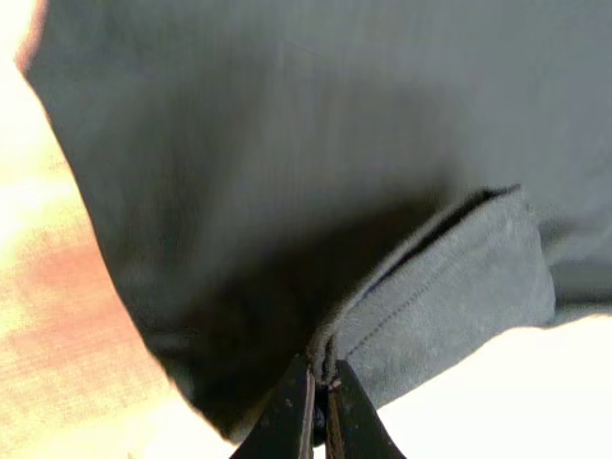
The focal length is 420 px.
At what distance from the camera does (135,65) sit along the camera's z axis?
0.652ft

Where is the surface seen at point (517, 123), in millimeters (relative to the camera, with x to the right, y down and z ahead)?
(131, -66, 252)

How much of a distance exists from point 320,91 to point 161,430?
0.701 feet

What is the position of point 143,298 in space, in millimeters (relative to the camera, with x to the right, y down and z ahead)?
(-86, 37, 223)

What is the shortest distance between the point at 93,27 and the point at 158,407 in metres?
0.200

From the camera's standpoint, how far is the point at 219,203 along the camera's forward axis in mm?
223

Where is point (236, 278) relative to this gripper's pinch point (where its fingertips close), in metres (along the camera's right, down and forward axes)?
(-0.041, -0.007, 0.133)

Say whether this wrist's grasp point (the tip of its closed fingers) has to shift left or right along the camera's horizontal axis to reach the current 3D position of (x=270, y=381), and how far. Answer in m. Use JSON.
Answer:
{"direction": "left", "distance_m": 0.022}

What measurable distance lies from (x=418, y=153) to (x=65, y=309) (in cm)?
21.0

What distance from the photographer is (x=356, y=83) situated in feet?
0.736

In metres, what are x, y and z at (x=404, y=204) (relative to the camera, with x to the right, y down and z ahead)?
(0.058, -0.015, 0.243)

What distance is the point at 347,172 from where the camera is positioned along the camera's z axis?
23.5 cm

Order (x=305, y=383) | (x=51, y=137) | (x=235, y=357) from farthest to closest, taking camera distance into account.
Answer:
(x=235, y=357)
(x=51, y=137)
(x=305, y=383)

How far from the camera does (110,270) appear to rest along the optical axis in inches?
8.56

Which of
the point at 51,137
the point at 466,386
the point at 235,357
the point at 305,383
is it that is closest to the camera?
the point at 305,383

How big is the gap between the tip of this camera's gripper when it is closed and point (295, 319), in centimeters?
13.7

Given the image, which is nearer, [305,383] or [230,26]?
[305,383]

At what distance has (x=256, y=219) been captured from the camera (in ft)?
0.746

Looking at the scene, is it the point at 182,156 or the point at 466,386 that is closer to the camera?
the point at 182,156

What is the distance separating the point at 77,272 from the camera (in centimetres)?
21.4

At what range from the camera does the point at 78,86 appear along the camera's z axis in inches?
7.69

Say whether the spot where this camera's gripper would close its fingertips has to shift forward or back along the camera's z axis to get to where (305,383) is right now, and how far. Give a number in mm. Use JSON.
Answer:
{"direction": "back", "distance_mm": 18}

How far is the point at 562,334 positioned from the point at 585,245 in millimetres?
65

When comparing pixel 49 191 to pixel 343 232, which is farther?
pixel 343 232

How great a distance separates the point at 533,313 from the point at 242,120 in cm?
21.1

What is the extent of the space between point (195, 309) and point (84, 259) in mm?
61

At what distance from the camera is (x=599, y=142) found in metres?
0.263
